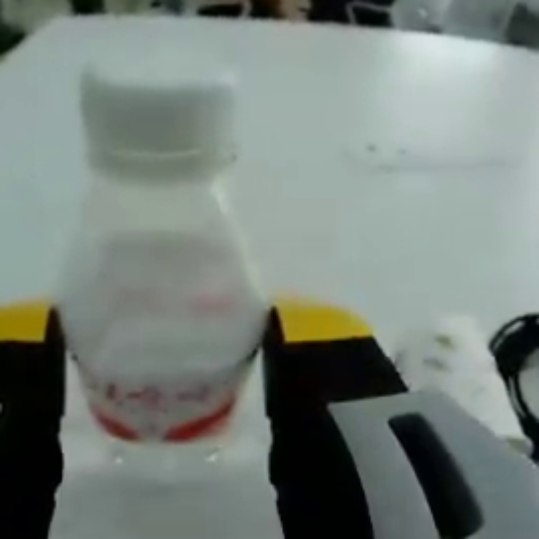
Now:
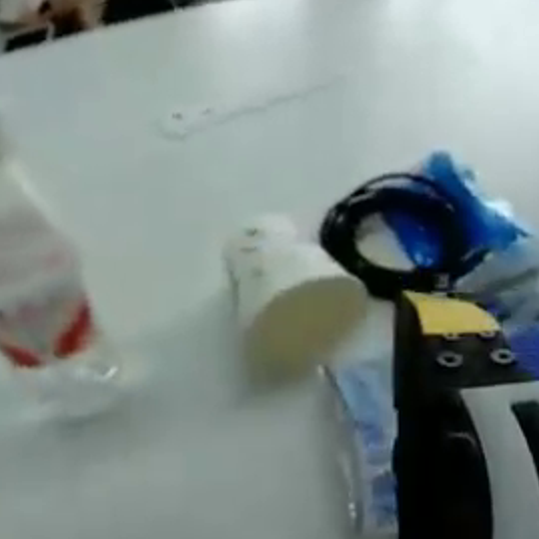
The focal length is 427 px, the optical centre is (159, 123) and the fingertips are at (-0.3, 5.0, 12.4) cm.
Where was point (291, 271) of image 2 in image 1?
[475, 406]
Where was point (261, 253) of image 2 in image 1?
[450, 374]
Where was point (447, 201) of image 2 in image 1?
out of view
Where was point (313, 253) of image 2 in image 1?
[499, 389]
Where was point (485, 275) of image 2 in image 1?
out of view
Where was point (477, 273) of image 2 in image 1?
out of view
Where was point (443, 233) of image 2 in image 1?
out of view
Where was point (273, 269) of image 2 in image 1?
[458, 397]
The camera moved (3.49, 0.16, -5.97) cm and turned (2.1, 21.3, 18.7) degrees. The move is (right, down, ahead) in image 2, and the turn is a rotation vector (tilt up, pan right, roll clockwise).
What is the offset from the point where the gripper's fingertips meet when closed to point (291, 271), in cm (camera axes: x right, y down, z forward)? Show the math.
In image 1: (475, 406)
Lens distortion: too large to triangulate
Depth by eye ~ 18.6 cm
Right of the camera ~ 6.2 cm
Down from the camera ~ 7.0 cm
From the fingertips = (right, down, depth) - fingertips = (6.2, 7.0, 18.6) - (-0.3, 5.0, 12.4) = (6.5, 2.0, 6.2) cm
Would the fingertips close on that exact spot? no
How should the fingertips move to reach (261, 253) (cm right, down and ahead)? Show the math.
In image 1: (450, 374)
Lens distortion: too large to triangulate
Depth by eye ~ 21.1 cm
Right of the camera ~ 5.3 cm
Down from the camera ~ 6.8 cm
From the fingertips = (right, down, depth) - fingertips = (5.3, 6.8, 21.1) - (-0.3, 5.0, 12.4) = (5.6, 1.8, 8.7) cm
Would the fingertips close on that exact spot? no
